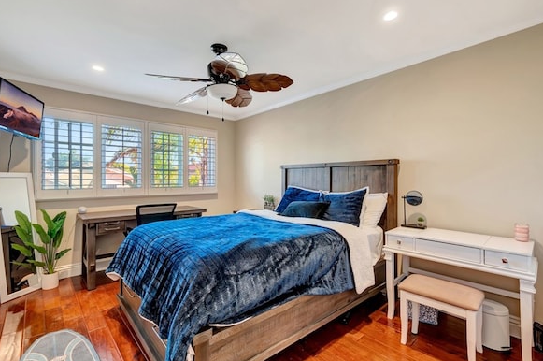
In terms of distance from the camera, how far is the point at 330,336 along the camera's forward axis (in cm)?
229

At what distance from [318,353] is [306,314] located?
1.00 feet

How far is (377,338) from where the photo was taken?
227cm

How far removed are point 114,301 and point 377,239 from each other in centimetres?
297

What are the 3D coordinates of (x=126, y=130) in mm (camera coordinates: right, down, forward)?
(-2300, -795, 4136)

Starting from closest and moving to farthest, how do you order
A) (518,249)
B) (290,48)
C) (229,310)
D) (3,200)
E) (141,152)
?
(229,310)
(518,249)
(290,48)
(3,200)
(141,152)

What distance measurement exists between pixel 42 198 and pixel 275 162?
3.38 m

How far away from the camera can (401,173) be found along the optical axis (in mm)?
3034

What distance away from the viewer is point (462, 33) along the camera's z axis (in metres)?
2.37

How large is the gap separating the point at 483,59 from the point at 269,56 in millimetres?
2044

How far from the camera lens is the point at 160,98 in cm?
425

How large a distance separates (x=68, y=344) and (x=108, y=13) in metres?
2.69

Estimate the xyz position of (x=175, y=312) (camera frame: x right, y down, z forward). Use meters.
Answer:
(-0.57, 0.78, 1.55)

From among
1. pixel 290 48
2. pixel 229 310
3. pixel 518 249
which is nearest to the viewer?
pixel 229 310

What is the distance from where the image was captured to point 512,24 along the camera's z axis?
2243 mm

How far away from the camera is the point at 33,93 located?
134 inches

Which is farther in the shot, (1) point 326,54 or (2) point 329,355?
(1) point 326,54

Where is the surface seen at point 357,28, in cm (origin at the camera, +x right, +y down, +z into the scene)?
(75, -133, 230)

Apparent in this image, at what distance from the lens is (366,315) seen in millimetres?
2652

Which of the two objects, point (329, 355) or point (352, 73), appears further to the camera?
point (352, 73)

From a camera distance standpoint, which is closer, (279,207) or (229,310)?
(229,310)

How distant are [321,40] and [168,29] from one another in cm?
140

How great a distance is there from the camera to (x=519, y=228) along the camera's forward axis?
2.17 meters
